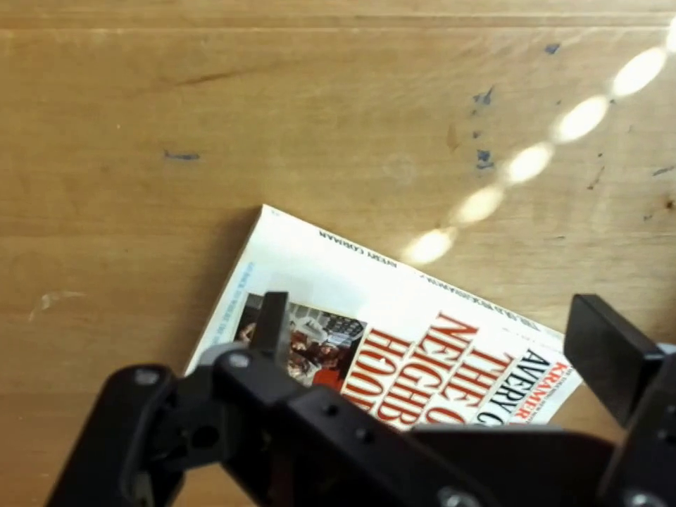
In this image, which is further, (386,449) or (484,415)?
(484,415)

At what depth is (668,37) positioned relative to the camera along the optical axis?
211 mm

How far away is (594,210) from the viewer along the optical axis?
0.24 metres

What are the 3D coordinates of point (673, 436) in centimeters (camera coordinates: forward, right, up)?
(8.6, 5.5, -3.0)

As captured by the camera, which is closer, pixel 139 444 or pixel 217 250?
pixel 139 444

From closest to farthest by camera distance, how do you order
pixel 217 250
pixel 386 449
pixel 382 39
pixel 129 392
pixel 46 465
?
pixel 386 449 → pixel 129 392 → pixel 382 39 → pixel 217 250 → pixel 46 465

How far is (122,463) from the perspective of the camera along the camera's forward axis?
83 millimetres

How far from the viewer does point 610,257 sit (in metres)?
0.25

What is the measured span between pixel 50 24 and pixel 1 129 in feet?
0.16

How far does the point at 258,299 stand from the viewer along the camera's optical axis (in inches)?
8.99

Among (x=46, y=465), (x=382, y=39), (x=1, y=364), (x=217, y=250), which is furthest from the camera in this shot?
(x=46, y=465)

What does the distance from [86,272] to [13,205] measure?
0.04 metres

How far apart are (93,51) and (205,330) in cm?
13.2

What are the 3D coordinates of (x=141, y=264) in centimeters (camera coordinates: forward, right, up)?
(23.8, -9.1, -0.5)

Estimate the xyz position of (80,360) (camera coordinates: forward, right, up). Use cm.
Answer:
(25.8, -13.0, -5.4)

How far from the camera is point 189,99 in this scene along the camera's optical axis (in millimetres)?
208

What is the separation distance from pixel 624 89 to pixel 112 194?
222 millimetres

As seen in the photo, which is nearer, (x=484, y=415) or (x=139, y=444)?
(x=139, y=444)

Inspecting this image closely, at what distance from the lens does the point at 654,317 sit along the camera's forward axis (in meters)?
0.27

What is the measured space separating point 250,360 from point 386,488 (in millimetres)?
51

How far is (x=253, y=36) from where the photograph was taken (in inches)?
7.89

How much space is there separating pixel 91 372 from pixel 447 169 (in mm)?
202

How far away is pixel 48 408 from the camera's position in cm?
27.0
